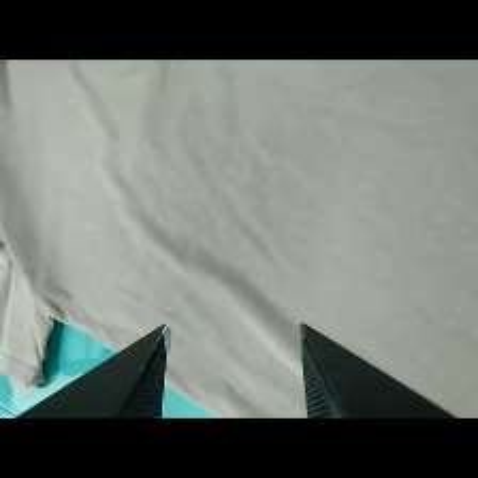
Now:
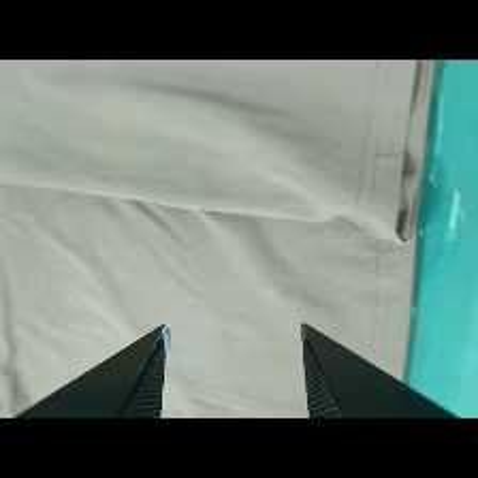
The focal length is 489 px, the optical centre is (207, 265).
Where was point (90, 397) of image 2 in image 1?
on the gripper
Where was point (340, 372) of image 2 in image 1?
on the gripper
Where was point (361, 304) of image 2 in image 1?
out of view
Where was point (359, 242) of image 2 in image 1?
out of view
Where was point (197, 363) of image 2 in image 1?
hidden
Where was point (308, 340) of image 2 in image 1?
on the gripper
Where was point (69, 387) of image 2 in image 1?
on the gripper
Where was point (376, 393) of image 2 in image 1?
on the gripper
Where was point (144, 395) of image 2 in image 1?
on the gripper
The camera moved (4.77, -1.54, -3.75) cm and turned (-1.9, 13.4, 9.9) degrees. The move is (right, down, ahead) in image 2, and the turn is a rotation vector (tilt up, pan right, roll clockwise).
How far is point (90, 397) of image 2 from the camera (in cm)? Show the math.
Same point in image 1: it moves with the camera, so can't triangulate
Depth: about 11.3 cm
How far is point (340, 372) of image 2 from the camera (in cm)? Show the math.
Same point in image 1: it moves with the camera, so can't triangulate
Depth: about 12.5 cm
